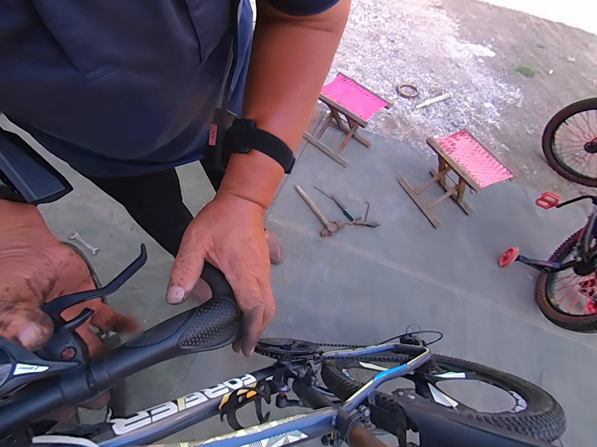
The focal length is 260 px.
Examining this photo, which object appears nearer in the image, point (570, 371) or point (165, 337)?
point (165, 337)

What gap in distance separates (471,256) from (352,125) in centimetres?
85.1

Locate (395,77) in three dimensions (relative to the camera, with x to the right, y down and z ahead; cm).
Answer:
(74.0, -111.2, 195.6)

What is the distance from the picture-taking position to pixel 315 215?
48.72 inches

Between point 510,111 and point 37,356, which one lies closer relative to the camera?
point 37,356

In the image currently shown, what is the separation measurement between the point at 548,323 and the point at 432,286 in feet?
1.54

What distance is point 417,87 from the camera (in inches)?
74.34

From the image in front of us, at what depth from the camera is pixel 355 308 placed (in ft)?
3.37

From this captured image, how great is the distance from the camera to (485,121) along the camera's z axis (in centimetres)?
173.5

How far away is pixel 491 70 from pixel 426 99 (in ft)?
2.98

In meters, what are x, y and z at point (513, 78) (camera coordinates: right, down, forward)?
(1.742, -1.174, 2.075)

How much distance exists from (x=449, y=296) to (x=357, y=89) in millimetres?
1068

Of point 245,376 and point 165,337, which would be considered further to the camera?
point 245,376

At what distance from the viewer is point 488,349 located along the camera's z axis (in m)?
0.94

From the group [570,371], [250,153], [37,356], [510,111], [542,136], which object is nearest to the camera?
[37,356]

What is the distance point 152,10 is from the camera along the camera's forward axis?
15.4cm

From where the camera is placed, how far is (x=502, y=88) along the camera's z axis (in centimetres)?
198.3

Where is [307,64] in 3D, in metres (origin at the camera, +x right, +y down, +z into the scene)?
(0.009, -0.158, 0.254)

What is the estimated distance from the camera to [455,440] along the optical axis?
38.5cm

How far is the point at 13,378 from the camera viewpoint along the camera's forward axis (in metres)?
0.18

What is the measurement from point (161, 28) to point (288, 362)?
2.307 feet

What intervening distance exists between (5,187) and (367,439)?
51.1cm

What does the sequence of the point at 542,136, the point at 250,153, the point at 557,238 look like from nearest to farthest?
the point at 250,153, the point at 557,238, the point at 542,136
